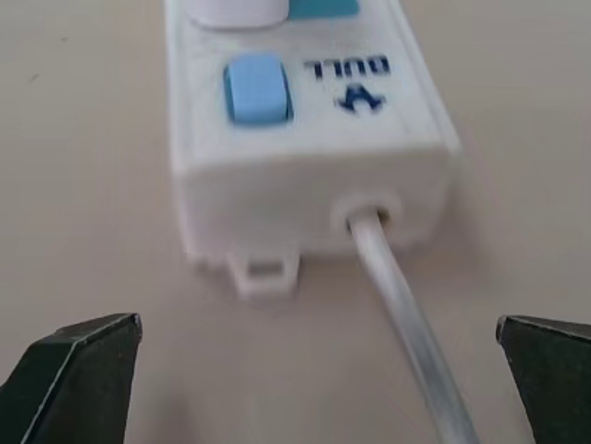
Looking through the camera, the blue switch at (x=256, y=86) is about 12 cm away.
